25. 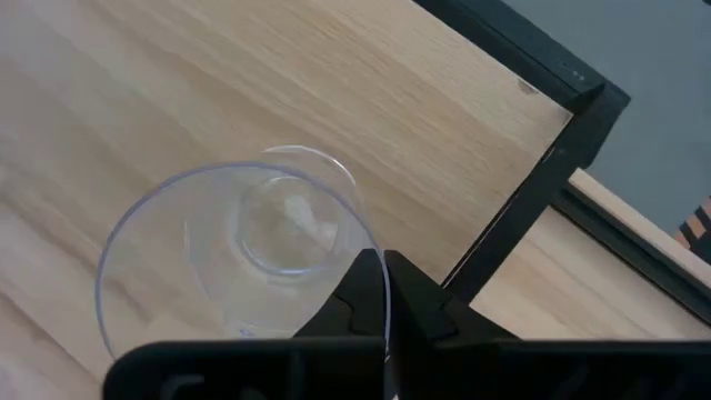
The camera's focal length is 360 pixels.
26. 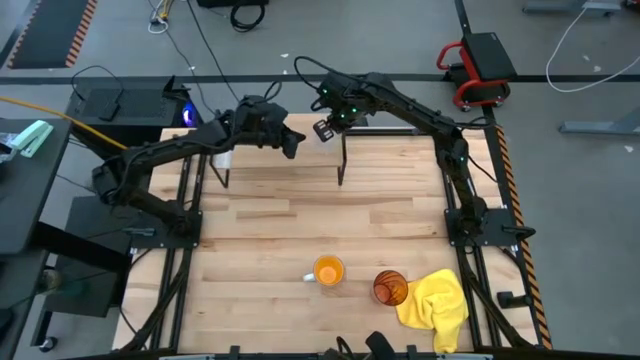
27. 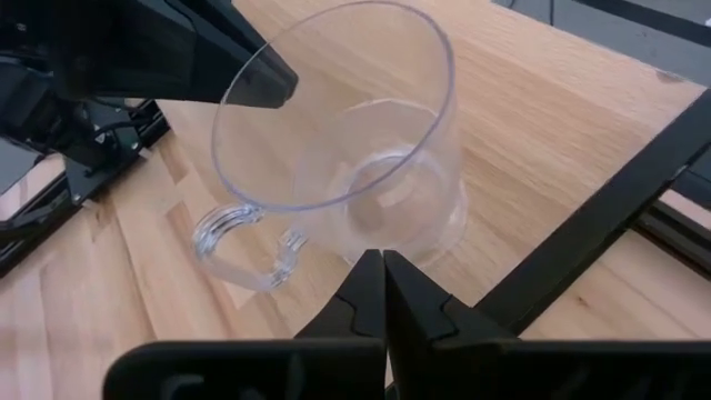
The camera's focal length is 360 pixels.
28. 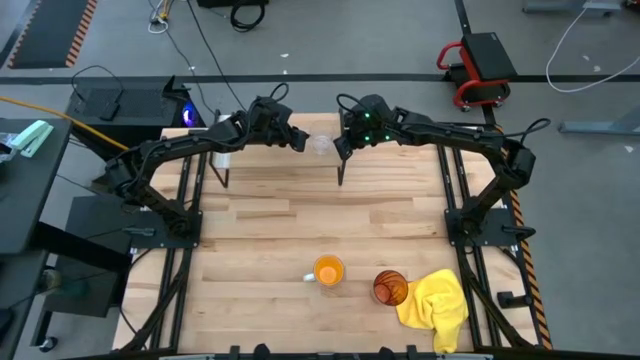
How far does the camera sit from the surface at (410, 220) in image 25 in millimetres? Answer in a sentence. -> That's 171 mm.
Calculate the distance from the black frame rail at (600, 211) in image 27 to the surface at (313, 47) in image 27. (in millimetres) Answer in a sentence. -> It comes to 117 mm.
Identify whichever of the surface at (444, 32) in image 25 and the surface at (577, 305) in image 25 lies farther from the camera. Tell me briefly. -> Farther: the surface at (577, 305) in image 25
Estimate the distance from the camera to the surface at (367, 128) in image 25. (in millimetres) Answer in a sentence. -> The camera is 175 mm from the surface at (367, 128) in image 25.
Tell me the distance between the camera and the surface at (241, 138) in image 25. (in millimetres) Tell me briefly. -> 179 mm or so.
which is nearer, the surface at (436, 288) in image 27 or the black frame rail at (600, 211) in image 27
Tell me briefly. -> The surface at (436, 288) in image 27, I think.
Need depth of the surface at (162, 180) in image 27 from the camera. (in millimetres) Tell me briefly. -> 477 mm from the camera.
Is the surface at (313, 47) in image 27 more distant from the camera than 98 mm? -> yes
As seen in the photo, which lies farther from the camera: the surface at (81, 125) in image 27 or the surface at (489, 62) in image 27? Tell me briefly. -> The surface at (81, 125) in image 27, I'd say.
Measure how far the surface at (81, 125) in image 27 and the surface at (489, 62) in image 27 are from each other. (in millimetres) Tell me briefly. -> Around 506 mm.
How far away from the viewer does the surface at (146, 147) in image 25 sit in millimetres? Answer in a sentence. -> I'd say 183 mm.
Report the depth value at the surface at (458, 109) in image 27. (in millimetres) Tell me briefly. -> About 182 mm from the camera.
